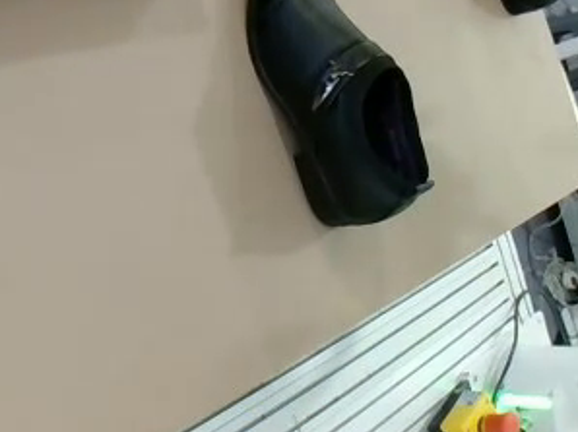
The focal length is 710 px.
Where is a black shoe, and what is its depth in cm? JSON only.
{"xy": [340, 92], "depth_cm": 53.8}
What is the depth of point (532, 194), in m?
0.882
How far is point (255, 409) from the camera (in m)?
0.714
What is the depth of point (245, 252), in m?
0.555
